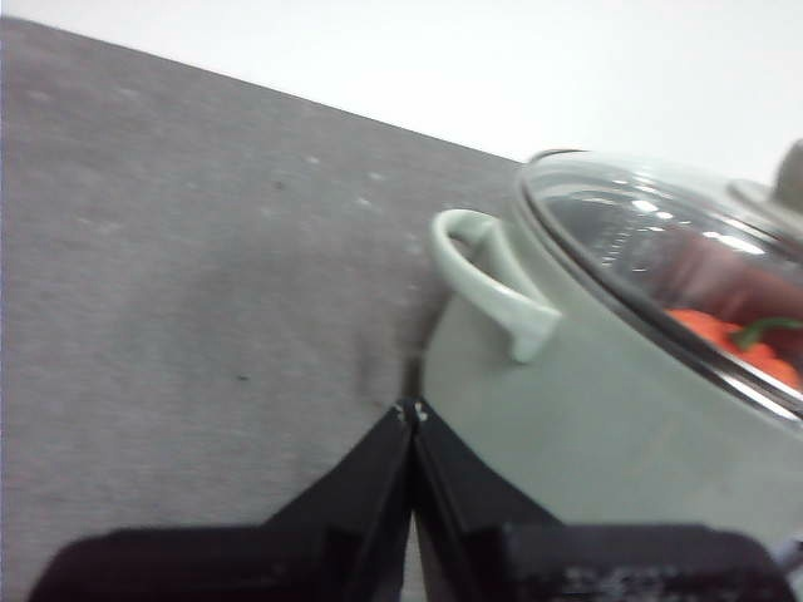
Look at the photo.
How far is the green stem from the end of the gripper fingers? 222 mm.
